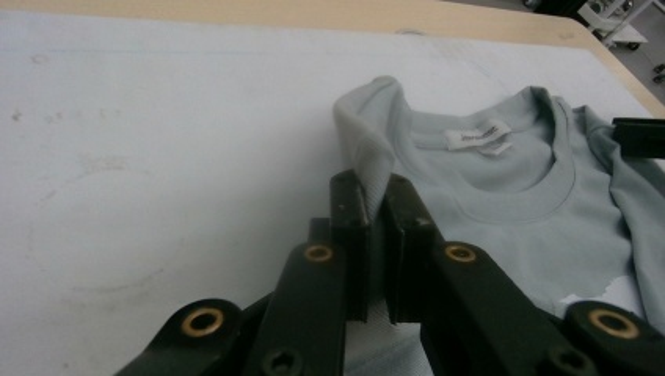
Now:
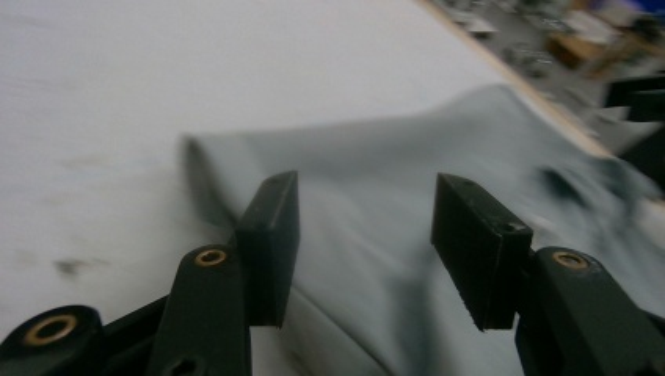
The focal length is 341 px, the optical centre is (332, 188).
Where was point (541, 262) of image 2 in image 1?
on the gripper
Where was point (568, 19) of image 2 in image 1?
out of view
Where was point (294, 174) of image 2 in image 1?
moved
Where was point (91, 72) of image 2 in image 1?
[171, 260]
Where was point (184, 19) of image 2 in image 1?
[305, 130]
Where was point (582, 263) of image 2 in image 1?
on the gripper
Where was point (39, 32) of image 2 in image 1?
[120, 182]
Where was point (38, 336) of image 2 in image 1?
on the gripper
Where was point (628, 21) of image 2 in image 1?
out of view
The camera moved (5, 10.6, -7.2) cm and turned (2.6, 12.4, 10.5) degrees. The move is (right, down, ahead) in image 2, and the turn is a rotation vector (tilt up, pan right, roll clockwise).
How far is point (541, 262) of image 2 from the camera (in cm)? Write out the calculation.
Match in image 1: it moves with the camera, so can't triangulate
Depth ≈ 6.7 cm
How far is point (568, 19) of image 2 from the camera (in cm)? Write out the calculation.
Match in image 1: out of view, so can't triangulate
Depth ≈ 344.0 cm
